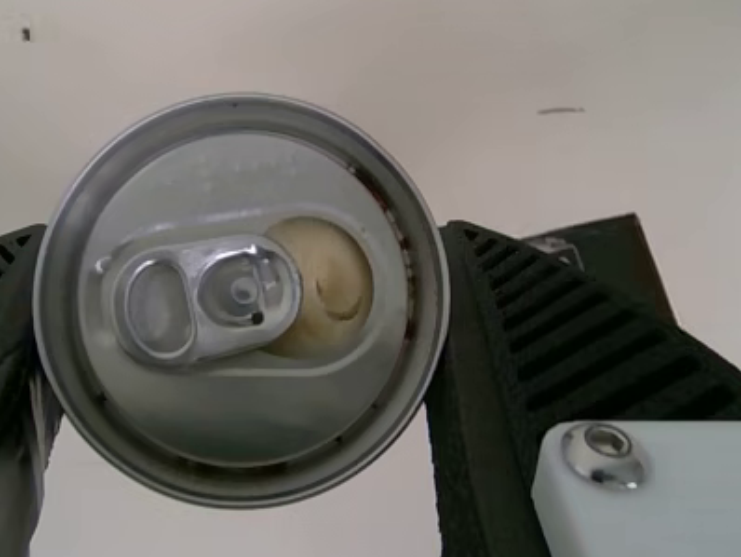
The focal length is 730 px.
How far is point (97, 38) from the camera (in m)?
0.34
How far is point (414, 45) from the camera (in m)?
0.36
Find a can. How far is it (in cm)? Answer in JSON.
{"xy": [242, 285], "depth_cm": 10.0}
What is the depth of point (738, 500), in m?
0.06
